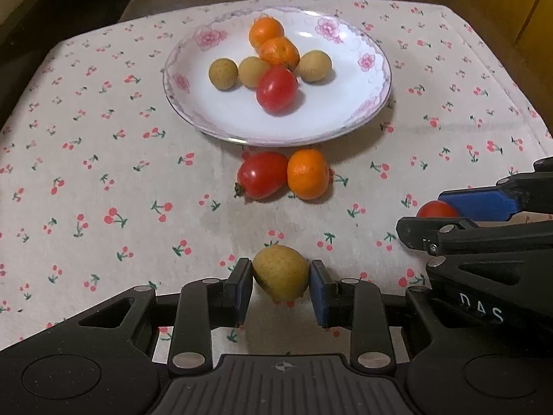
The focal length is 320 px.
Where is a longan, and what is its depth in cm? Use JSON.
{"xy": [280, 277], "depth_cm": 14.4}
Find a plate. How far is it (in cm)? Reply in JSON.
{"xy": [217, 117], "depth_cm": 23.5}
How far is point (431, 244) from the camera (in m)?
0.143
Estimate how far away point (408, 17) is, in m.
0.336
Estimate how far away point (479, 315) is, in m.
0.076
